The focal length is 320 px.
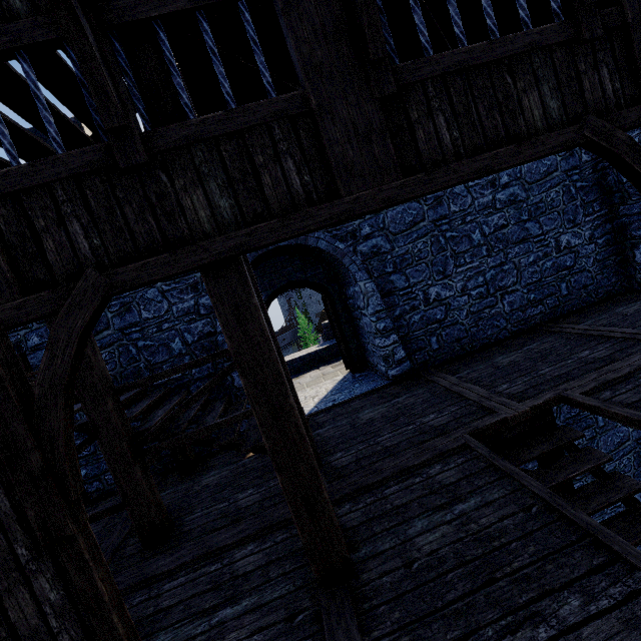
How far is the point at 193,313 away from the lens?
661cm

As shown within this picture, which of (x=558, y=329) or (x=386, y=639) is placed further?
(x=558, y=329)

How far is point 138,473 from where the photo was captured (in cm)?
430

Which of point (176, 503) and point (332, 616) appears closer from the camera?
point (332, 616)

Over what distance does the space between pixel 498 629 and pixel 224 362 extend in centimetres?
550

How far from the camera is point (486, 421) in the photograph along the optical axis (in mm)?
4512

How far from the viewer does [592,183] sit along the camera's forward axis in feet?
25.2

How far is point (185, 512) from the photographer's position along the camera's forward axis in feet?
16.1

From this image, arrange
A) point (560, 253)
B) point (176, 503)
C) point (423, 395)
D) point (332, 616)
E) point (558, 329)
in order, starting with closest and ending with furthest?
point (332, 616) < point (176, 503) < point (423, 395) < point (558, 329) < point (560, 253)

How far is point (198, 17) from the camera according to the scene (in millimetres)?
2424

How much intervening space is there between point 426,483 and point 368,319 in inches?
151

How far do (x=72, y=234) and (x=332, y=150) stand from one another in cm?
206

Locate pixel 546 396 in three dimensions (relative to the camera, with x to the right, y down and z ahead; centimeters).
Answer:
(325, 109, 462)

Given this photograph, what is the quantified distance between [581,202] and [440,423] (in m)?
6.82

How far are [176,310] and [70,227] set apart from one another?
4.37 metres

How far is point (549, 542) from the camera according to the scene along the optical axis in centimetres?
261

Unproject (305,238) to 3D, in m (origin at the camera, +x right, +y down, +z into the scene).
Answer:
(-0.31, -1.72, 6.76)

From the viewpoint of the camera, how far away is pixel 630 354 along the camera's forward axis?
16.5ft

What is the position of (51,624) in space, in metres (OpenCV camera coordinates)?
(-2.07, 2.34, 2.46)

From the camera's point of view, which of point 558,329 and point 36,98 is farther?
point 558,329

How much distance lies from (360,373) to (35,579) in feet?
22.5

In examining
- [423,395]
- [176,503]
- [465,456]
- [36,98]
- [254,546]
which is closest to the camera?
[36,98]

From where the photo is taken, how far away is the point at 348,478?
169 inches
